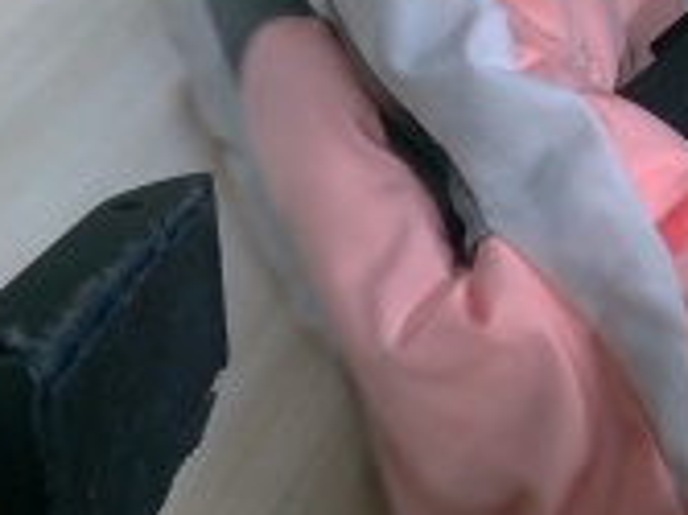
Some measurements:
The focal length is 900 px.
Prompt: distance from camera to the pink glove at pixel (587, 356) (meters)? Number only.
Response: 0.086

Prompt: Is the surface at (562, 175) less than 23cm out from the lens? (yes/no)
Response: Yes.

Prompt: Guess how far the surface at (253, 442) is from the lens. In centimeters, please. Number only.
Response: 16.0

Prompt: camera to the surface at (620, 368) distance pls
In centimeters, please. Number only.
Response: 8.7

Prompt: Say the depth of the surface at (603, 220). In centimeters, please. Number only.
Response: 8.9

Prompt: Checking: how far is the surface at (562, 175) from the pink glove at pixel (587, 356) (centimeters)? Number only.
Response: 2.0

